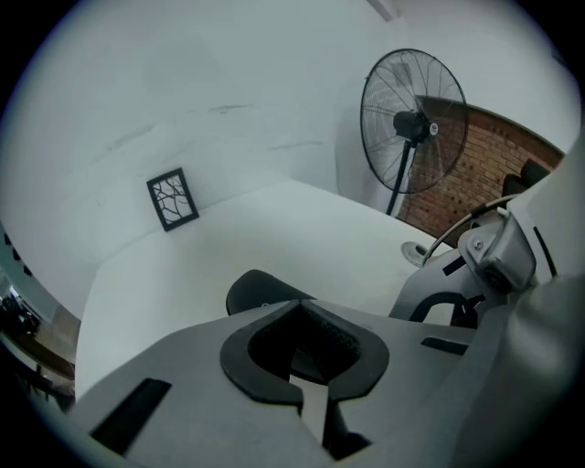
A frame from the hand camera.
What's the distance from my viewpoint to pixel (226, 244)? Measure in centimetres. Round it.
26 centimetres

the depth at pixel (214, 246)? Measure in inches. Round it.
10 inches

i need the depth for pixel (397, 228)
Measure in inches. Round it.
11 inches

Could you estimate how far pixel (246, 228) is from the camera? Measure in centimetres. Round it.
30 centimetres

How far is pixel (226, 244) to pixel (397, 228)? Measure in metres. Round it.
0.37 metres

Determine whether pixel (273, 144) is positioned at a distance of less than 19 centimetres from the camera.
No

